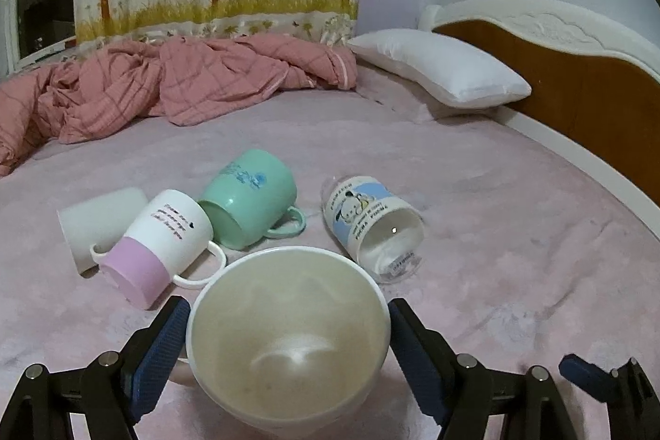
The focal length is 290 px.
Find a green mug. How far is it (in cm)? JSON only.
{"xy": [253, 191], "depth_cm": 29.5}
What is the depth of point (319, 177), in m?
0.455
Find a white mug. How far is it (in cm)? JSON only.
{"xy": [172, 229], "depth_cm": 25.6}
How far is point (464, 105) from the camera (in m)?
0.628
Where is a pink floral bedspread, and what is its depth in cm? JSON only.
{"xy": [517, 270], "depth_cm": 26.1}
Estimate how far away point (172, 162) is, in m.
0.528
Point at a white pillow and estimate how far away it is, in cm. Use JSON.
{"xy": [464, 77], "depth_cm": 59.8}
